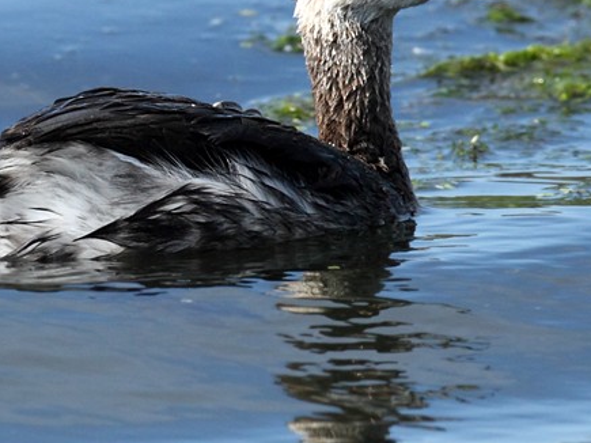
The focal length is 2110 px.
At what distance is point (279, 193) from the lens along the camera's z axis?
788 cm

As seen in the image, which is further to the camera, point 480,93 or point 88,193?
point 480,93

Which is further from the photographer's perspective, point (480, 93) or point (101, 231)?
point (480, 93)

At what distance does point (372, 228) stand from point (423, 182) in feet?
2.87

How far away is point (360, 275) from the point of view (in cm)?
770

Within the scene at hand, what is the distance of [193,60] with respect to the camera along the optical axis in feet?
35.4

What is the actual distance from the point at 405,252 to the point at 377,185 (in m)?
0.42

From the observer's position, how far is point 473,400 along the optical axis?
653 cm

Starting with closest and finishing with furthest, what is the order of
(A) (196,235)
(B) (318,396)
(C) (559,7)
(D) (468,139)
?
(B) (318,396)
(A) (196,235)
(D) (468,139)
(C) (559,7)

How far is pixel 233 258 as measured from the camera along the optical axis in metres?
7.80

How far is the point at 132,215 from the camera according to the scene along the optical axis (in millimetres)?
7563

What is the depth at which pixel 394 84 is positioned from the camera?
1044cm

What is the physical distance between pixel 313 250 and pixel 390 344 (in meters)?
1.07

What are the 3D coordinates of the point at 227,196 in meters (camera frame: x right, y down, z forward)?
(-0.25, -0.09, 7.71)

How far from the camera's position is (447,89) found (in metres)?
10.3

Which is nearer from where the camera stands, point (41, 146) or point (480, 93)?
point (41, 146)

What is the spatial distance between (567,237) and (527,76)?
98.6 inches

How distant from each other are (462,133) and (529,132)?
1.00 feet

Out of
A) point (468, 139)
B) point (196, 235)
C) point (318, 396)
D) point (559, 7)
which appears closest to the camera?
point (318, 396)

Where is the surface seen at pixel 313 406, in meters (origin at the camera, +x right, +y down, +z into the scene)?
(0.05, 0.56, 6.43)

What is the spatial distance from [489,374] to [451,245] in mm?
1322

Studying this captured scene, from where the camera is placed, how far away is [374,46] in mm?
8746

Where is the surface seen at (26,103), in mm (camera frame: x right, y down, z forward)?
(-1298, -567, 10183)
